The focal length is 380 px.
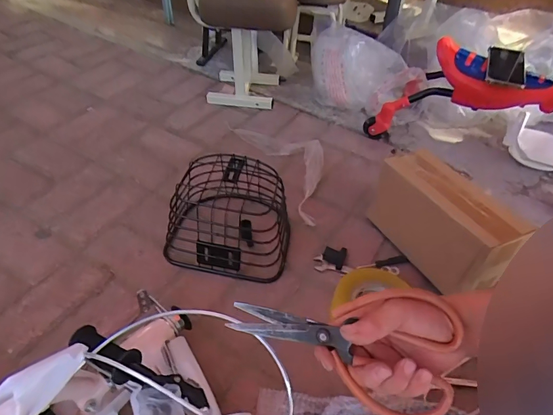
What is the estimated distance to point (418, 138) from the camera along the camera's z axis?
3.297ft

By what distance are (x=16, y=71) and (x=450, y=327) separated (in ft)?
4.364

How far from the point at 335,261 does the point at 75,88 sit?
90.9 centimetres

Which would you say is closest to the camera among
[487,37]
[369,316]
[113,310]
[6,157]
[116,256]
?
[369,316]

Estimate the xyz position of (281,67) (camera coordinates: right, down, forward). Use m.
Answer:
(0.016, -0.446, 1.194)

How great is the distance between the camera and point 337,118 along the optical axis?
1078mm

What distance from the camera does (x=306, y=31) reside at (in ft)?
4.008

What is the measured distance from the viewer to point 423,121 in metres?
1.025

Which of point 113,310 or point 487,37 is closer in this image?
point 113,310

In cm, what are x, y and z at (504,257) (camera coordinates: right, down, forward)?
(37.5, 8.3, 61.6)

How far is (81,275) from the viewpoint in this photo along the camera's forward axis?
27.24 inches

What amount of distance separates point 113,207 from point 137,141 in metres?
0.207

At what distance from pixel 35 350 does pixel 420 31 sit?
48.10 inches

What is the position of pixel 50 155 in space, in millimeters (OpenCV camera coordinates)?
(-561, -128, 931)

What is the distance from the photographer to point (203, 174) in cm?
75.0

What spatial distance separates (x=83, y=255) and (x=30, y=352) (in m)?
0.185

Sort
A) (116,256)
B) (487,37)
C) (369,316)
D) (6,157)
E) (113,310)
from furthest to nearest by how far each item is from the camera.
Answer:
(487,37), (6,157), (116,256), (113,310), (369,316)

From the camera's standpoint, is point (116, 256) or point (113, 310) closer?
point (113, 310)

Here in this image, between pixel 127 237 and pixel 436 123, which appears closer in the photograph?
pixel 127 237

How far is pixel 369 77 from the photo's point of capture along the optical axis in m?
0.980

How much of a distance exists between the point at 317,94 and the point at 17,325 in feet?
2.987

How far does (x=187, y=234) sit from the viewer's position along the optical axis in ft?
2.221

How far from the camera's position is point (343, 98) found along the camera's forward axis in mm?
1031
